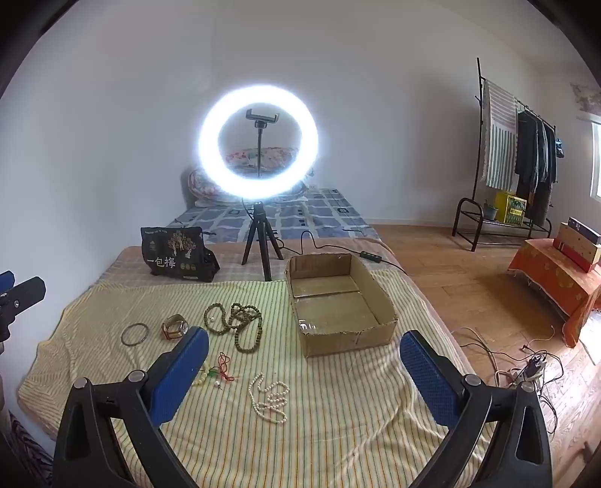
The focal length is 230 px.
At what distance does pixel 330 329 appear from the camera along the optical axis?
0.42 m

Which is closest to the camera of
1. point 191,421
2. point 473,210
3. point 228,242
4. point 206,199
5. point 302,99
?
point 191,421

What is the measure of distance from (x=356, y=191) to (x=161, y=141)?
1483 millimetres

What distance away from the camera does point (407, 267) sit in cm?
130.3

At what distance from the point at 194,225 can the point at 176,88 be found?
33.81 inches

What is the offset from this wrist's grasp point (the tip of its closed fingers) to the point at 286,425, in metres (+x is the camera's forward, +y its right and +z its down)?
(0.129, -0.023, 0.188)

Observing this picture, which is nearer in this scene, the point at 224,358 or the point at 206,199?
the point at 224,358

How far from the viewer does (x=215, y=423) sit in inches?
9.87

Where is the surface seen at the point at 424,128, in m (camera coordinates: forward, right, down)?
(1.522, 1.032, -1.119)

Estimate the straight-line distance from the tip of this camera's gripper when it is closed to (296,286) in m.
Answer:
0.42

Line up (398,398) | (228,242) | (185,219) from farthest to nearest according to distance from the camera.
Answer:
1. (185,219)
2. (228,242)
3. (398,398)

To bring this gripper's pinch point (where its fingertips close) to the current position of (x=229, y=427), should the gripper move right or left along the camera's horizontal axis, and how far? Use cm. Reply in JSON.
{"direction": "left", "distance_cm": 10.3}

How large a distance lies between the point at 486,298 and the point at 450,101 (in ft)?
5.54

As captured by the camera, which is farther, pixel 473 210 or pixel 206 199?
pixel 473 210

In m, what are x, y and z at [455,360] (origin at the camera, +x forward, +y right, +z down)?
(0.328, 0.282, 0.183)

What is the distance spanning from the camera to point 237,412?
272 mm

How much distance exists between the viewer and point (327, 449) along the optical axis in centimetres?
22.4

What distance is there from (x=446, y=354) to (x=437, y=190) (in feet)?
6.31

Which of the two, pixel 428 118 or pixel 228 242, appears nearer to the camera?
pixel 228 242

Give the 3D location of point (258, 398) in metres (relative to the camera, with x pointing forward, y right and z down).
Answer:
(0.297, -0.064, 0.205)

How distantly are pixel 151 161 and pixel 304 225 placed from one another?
806mm

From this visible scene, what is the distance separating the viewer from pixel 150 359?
336 millimetres

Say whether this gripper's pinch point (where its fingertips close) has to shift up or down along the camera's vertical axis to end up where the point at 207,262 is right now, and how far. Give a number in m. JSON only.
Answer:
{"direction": "up", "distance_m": 0.033}

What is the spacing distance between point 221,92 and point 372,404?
2004 millimetres

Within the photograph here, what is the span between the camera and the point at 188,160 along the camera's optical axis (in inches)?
49.73

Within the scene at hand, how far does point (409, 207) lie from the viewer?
6.146 ft

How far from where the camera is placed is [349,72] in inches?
51.83
